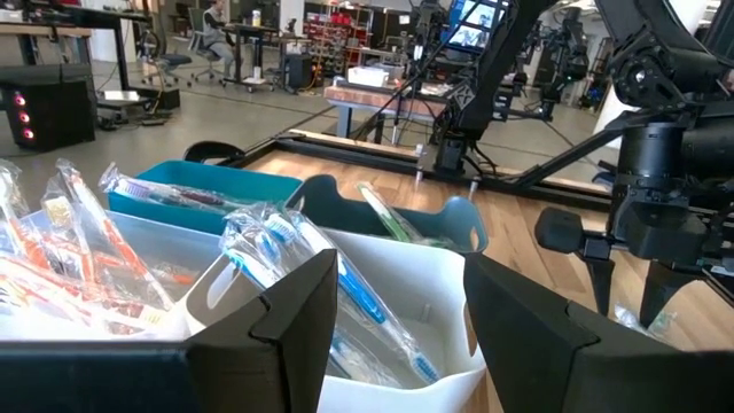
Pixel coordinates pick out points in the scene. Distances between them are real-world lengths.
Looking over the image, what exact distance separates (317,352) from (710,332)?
517 mm

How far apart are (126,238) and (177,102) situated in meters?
4.51

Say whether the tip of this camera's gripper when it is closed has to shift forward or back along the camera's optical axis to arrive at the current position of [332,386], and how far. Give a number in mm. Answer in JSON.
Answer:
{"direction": "forward", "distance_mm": 115}

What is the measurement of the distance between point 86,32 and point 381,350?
4.50 m

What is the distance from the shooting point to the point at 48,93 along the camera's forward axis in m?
2.77

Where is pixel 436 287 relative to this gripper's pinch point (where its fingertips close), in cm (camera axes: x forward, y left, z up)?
(23.2, -5.2, -5.2)

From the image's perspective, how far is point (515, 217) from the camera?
24.77 inches

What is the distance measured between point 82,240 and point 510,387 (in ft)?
1.16

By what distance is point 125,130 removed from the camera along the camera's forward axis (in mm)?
3431

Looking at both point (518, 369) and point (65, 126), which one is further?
point (65, 126)

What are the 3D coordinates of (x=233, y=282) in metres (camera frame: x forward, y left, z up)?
(0.288, 0.106, -0.057)

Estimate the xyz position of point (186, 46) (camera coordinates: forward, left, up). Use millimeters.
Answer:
(5200, 2582, 2305)

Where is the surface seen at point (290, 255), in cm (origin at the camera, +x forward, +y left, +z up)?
(30.8, 6.5, -3.8)

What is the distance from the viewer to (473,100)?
25.30 inches

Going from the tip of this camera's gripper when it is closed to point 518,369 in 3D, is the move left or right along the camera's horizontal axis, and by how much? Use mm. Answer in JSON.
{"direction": "right", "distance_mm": 21}

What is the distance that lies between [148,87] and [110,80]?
387mm

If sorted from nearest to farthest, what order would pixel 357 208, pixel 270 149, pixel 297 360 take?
pixel 297 360 < pixel 357 208 < pixel 270 149

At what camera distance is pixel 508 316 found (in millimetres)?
79

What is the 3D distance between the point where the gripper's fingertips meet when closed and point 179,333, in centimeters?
18.3

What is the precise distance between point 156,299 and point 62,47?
176.06 inches

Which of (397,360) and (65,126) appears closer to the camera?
(397,360)

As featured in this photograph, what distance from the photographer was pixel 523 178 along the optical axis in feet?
2.37

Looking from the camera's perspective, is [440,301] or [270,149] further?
[270,149]

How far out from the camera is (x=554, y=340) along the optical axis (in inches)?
2.51

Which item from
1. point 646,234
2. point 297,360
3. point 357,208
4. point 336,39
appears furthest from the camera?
point 336,39

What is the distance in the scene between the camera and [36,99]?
270.9cm

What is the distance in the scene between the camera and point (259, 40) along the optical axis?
5.08 meters
